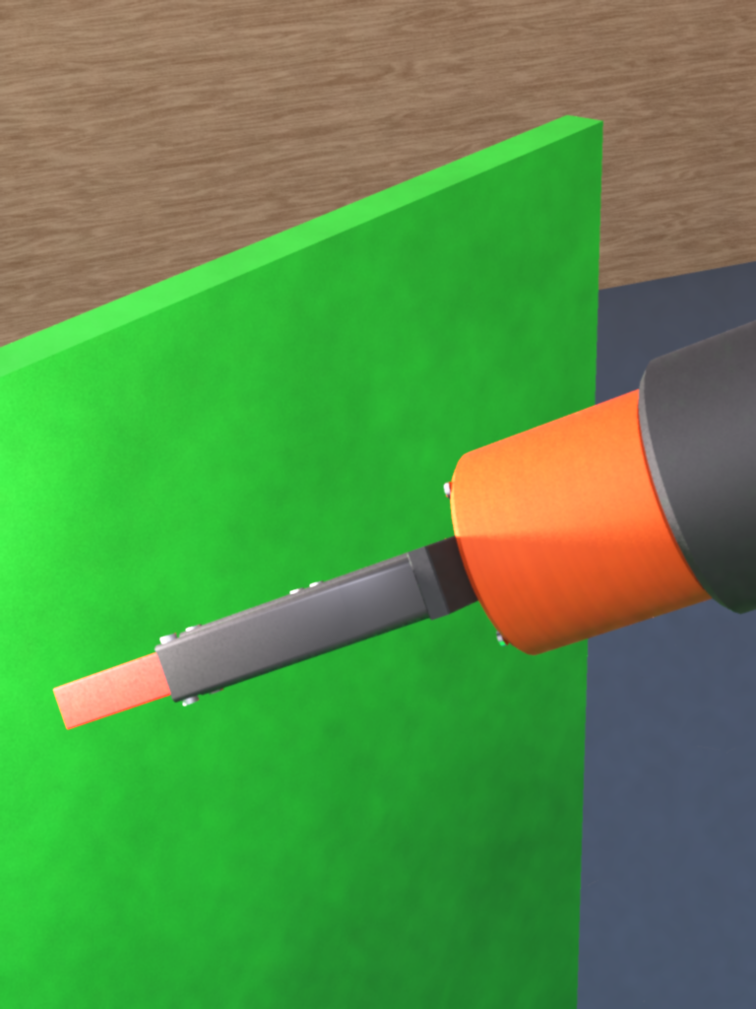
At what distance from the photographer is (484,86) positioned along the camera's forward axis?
12.306 ft

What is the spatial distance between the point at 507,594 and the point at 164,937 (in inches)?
13.33

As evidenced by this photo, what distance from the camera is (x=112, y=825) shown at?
2.437 ft

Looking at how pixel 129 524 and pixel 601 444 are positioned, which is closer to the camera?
pixel 601 444

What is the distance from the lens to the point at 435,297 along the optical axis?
2.728 ft

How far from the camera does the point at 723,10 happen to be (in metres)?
3.910

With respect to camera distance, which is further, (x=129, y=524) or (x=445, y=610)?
(x=129, y=524)

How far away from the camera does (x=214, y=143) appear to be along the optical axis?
11.688ft

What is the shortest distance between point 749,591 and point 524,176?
407 millimetres

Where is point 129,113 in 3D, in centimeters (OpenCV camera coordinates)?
(-44.7, -70.2, 347.2)

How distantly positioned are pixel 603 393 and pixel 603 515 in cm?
307.8

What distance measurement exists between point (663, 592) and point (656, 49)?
3.536 meters

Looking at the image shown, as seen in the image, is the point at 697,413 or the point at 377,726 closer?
the point at 697,413

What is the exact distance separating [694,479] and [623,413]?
34mm

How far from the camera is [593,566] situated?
0.503 m

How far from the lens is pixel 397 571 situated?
501mm

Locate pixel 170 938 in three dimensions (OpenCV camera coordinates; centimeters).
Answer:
(-8.5, 17.8, 79.2)

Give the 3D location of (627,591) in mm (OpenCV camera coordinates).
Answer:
(65, 23, 506)

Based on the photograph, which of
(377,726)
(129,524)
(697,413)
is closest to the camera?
(697,413)

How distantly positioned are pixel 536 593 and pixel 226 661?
8.5 centimetres

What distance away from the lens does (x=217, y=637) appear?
51.7 cm

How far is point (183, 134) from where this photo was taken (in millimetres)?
3531

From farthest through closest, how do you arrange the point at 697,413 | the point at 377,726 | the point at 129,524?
the point at 377,726
the point at 129,524
the point at 697,413
